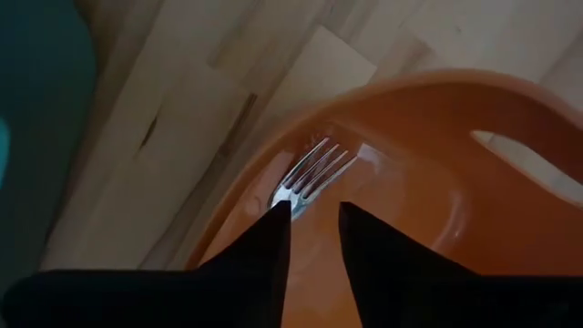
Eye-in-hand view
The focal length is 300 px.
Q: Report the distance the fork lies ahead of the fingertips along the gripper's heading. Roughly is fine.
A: about 7 cm
